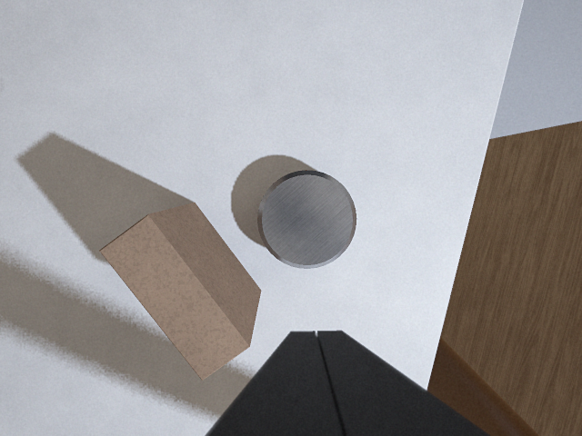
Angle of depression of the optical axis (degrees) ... 84 deg
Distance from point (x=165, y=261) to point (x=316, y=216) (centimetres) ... 13.9 centimeters
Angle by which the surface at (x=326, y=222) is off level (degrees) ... 0 deg
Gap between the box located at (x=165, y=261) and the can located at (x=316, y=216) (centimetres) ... 3.2 centimeters
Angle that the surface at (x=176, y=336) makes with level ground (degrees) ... 0 deg
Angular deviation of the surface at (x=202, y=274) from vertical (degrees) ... 0 deg
